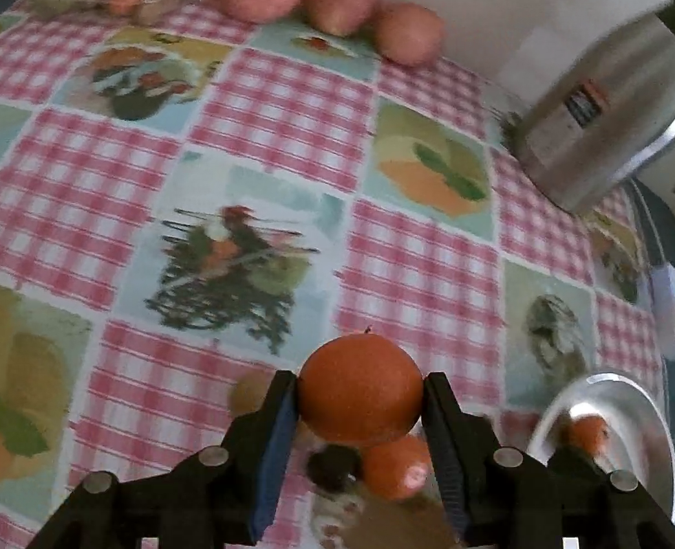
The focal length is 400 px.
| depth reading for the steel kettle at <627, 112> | 25.2 centimetres |
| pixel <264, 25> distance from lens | 32.2 centimetres |
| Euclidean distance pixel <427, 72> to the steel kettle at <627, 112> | 20.6 centimetres |
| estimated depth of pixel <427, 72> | 36.9 centimetres |
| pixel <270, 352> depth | 20.7 centimetres |
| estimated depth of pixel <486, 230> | 29.6 centimetres |
